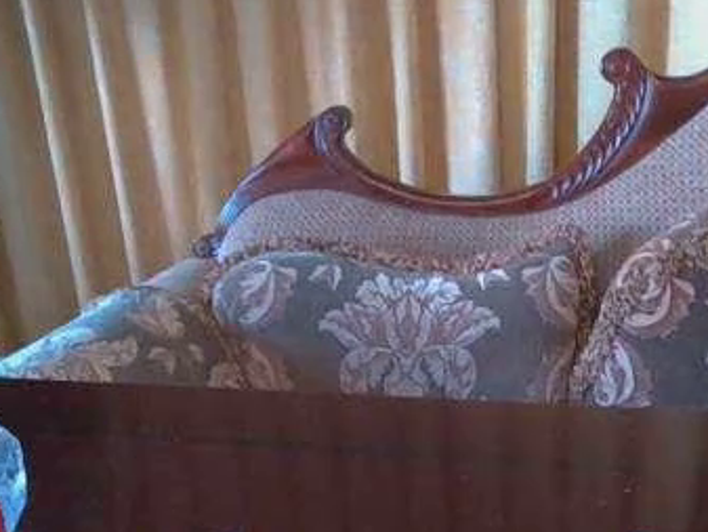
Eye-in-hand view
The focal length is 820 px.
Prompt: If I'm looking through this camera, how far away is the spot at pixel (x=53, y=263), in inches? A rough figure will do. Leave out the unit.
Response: 104

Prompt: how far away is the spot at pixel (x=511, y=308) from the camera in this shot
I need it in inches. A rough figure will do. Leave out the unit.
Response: 56

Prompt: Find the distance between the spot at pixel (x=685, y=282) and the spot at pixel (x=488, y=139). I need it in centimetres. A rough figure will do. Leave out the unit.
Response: 94

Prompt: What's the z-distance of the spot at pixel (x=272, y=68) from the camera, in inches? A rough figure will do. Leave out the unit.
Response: 90

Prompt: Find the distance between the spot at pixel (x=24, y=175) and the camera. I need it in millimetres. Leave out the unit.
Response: 2588

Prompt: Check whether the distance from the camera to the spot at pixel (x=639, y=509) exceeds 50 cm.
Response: No

